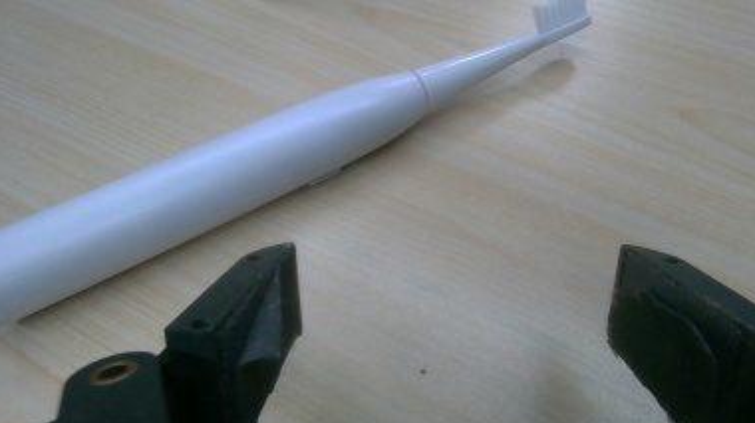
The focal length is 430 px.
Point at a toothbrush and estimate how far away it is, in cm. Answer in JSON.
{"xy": [86, 239], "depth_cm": 12.5}
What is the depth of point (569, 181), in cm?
15.8
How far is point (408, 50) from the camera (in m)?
0.192
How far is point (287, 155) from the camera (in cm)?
14.2
